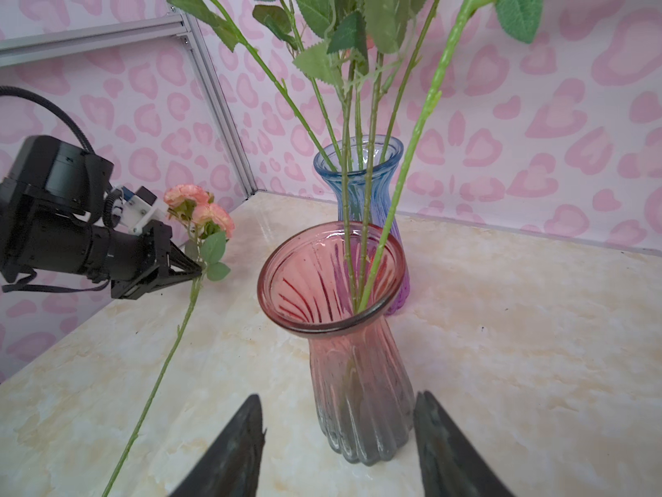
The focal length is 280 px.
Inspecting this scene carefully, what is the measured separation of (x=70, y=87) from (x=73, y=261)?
427 mm

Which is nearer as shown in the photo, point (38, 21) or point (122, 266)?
point (122, 266)

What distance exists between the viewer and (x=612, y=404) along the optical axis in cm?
27.2

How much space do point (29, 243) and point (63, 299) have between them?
16.24 inches

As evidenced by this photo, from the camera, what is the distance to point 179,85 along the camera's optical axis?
67.7 cm

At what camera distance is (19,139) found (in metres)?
0.493

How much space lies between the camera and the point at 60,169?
285mm

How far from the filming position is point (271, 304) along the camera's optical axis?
0.567 feet

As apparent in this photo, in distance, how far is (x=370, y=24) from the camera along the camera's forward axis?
15.9 cm

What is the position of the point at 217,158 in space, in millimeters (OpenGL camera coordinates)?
(-321, 236, -793)

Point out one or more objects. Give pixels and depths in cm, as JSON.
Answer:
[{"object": "red vase", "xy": [363, 377], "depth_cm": 20.8}]

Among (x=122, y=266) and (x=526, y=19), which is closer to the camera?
(x=526, y=19)

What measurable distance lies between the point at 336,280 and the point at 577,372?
296mm

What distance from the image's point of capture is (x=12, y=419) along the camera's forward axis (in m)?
0.406

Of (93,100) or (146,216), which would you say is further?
(93,100)

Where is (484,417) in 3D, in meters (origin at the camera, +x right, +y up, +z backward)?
(0.162, -0.167, -0.288)

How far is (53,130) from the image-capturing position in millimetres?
525

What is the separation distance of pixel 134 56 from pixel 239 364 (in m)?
0.637
